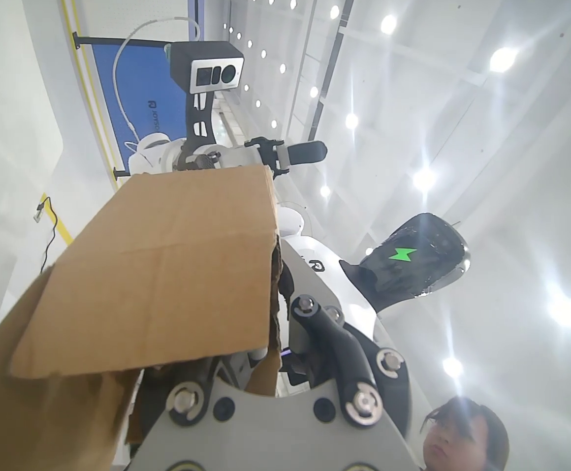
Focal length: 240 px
How far off is the spot at (136,287) from the spot at (115,187) in inches? -> 149.2 in.
Between the spot at (55,157) and the spot at (450,119), which is at greater depth? -> The spot at (450,119).
What's the distance to the spot at (50,458) from the camera position in inches? -> 2.2 in.
